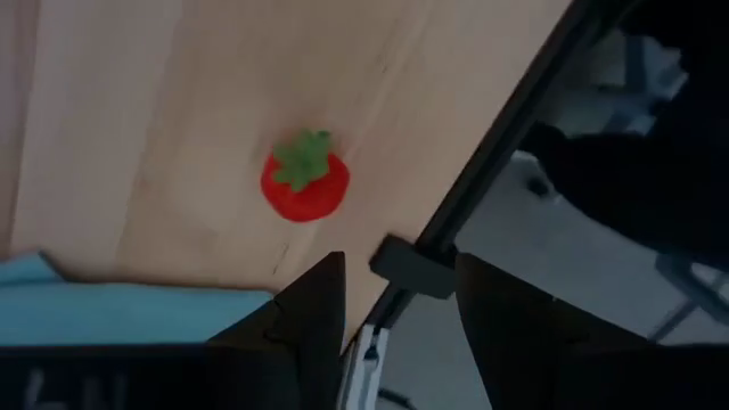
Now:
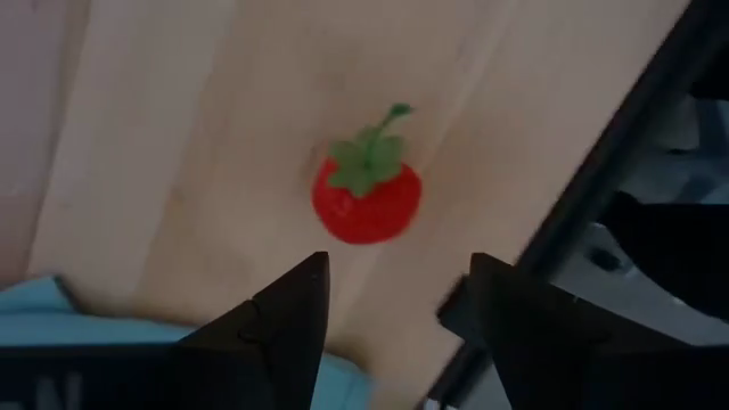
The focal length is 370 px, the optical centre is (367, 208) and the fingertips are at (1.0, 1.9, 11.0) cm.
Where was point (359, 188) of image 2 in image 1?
[297, 185]
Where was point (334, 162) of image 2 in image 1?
[277, 161]
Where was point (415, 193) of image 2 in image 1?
[342, 183]
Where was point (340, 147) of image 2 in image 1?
[281, 149]
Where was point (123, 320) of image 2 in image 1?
[111, 285]
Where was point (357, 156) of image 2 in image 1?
[296, 156]
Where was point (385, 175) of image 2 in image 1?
[317, 175]
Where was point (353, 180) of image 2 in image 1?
[293, 177]
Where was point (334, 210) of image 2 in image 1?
[280, 199]
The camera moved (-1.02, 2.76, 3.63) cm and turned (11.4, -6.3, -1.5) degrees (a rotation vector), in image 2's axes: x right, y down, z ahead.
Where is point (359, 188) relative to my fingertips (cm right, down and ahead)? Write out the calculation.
In image 1: (297, 185)
Lens distortion: small
With the camera's turn undone = (297, 185) rotated by (-11.4, 6.3, 1.5) degrees = (338, 258)
Shift in y = 258 − 188 = 70 px
Pixels from centre = 258 − 208 = 50 px
Depth = (focal length × move down − pixels from centre × move ahead) / shift = (370 × 2.76 − 50 × 3.63) / 70 = (1021.2 − 181.5) / 70 = 839.7 / 70 = 12.0 cm
Right of the camera = (x − centre x) × depth / focal length = (359 − 367) × 12.0 / 370 = -0.3 cm
Down from the camera = (y − centre y) × depth / focal length = (188 − 208) × 12.0 / 370 = -0.6 cm
From the fingertips = (right, down, depth) − fingertips = (-0.3, -0.6, 12.0) − (1.0, 1.9, 11.0) = (-1.3, -2.5, 1.0) cm
Between the fingers? no
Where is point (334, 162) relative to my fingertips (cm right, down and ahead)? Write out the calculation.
In image 1: (277, 161)
Lens distortion: small
With the camera's turn undone = (277, 161) rotated by (-11.4, 6.3, 1.5) degrees = (320, 233)
Shift in y = 233 − 162 = 71 px
Pixels from centre = 233 − 208 = 25 px
Depth = (focal length × move down − pixels from centre × move ahead) / shift = (370 × 2.76 − 25 × 3.63) / 71 = (1021.2 − 90.75) / 71 = 930.45 / 71 = 13.1 cm
Right of the camera = (x − centre x) × depth / focal length = (334 − 367) × 13.1 / 370 = -1.2 cm
Down from the camera = (y − centre y) × depth / focal length = (162 − 208) × 13.1 / 370 = -1.6 cm
From the fingertips = (right, down, depth) − fingertips = (-1.2, -1.6, 13.1) − (1.0, 1.9, 11.0) = (-2.2, -3.5, 2.1) cm
Between the fingers? no
